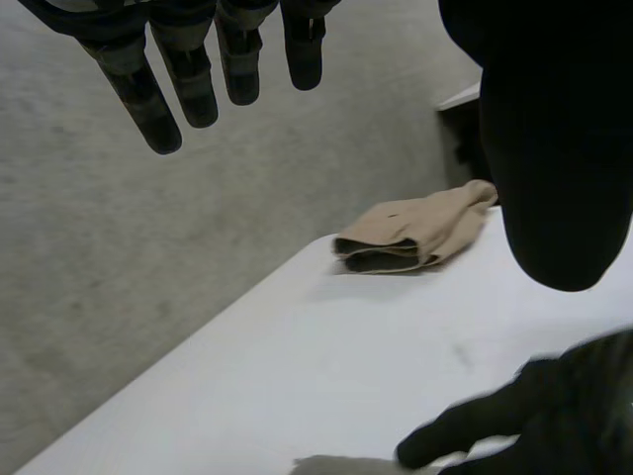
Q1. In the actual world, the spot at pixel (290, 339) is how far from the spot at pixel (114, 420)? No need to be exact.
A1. 0.27 meters

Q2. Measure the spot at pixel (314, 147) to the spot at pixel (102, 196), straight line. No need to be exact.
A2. 0.56 meters

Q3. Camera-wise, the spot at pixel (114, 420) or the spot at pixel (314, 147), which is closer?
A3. the spot at pixel (114, 420)

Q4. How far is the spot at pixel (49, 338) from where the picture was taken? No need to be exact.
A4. 0.55 meters

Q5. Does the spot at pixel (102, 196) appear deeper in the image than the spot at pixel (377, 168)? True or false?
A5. false

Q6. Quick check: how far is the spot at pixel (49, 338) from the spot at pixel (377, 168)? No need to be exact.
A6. 0.99 meters

